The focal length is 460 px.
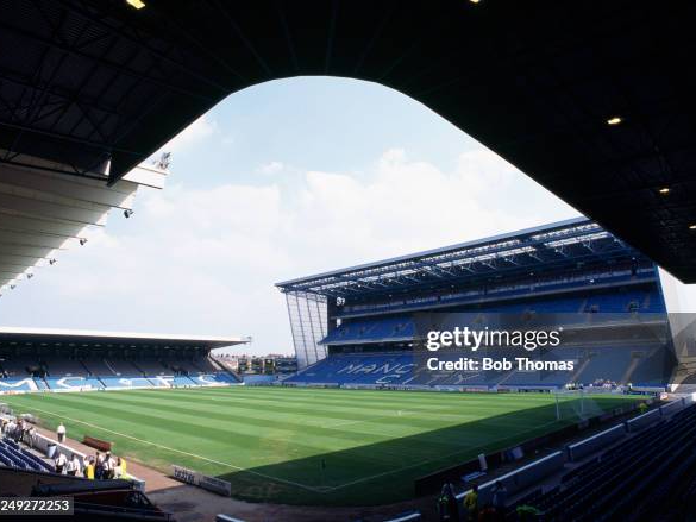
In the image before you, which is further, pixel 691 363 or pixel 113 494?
pixel 691 363

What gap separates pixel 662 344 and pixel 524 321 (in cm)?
1676

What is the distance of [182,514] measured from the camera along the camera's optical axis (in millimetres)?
14142

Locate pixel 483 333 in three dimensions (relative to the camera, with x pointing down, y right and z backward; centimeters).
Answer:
(1068, 1995, -6740)

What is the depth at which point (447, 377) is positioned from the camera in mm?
62294

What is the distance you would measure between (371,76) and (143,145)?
713cm

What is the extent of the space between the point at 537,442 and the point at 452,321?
52633 mm

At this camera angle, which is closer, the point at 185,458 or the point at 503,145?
the point at 503,145

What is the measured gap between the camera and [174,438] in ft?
88.3

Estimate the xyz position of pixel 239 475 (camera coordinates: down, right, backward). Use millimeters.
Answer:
(8800, -4443, -18822)

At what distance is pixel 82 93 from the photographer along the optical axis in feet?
39.7

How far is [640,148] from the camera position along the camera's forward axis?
15.2 metres

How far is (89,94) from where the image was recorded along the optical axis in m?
12.2

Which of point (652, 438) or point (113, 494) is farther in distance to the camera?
point (652, 438)

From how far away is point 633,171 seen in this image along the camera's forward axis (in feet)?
55.8

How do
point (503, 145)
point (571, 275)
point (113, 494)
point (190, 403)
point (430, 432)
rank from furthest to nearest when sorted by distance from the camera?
1. point (571, 275)
2. point (190, 403)
3. point (430, 432)
4. point (503, 145)
5. point (113, 494)

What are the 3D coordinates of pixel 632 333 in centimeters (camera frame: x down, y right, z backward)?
(873, 3421, -5516)

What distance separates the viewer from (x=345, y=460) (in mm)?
20936

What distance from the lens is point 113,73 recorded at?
11.6 meters

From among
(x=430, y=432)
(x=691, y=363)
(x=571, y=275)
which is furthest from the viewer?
(x=571, y=275)

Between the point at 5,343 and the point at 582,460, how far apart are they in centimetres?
7865

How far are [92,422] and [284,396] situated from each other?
24183mm

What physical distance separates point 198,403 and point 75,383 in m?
32.0
